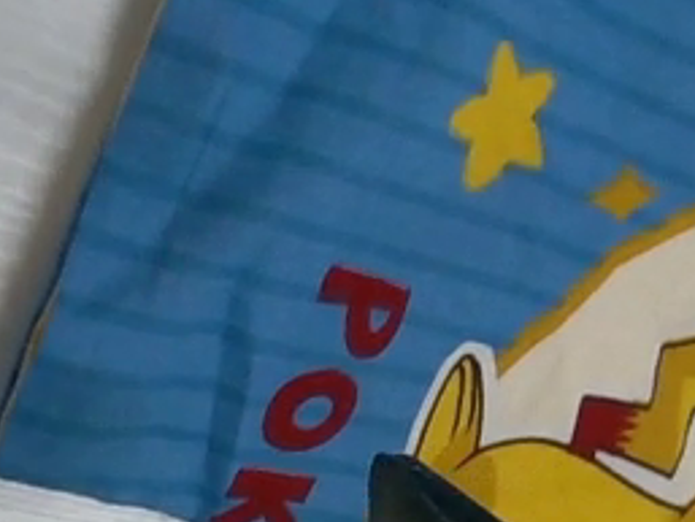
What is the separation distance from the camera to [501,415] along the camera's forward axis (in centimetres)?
24.2

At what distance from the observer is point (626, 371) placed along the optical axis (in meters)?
0.26

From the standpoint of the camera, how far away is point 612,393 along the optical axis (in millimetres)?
259

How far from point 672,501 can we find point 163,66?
7.01 inches

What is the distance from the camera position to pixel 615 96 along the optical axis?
23.2 centimetres

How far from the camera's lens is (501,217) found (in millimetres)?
227

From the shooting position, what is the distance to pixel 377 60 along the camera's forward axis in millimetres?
198

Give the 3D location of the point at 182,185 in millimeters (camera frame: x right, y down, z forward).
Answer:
(-29, -13, 185)

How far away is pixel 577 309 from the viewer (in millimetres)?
245

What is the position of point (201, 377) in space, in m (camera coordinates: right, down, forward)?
(-0.028, 0.022, 0.199)

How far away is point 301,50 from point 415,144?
0.106 feet

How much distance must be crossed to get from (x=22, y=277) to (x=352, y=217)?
0.209ft

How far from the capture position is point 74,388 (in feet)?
0.61

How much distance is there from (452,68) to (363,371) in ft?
0.20

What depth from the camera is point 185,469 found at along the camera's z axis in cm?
20.4

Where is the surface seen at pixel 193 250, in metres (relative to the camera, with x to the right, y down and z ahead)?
(-0.028, -0.002, 0.190)
